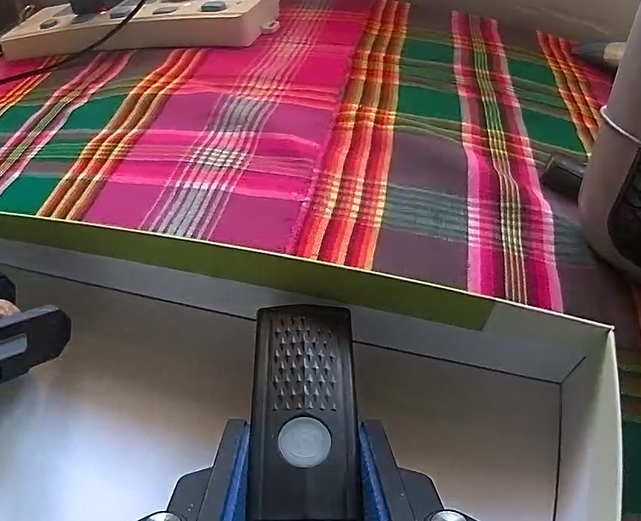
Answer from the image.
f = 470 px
**Question:** Give me the depth of the round button near (305, 444).
1. 0.106 meters
2. 0.182 meters
3. 0.062 meters
4. 0.311 meters
**Answer:** 1

**Question:** distance from camera to the surface at (631, 226)?
1. 0.150 meters
2. 0.082 meters
**Answer:** 1

**Question:** How distant is the round button near (305, 444) from the surface at (268, 493), in meters?
**Answer:** 0.015 meters

**Question:** distance from camera to the surface at (561, 323)?
1. 0.171 meters
2. 0.358 meters
3. 0.247 meters
4. 0.118 meters
**Answer:** 4

**Question:** Is the distance from the camera to the surface at (564, 85) smaller than the distance from the camera to the surface at (268, 493)?
1. Yes
2. No
**Answer:** 2

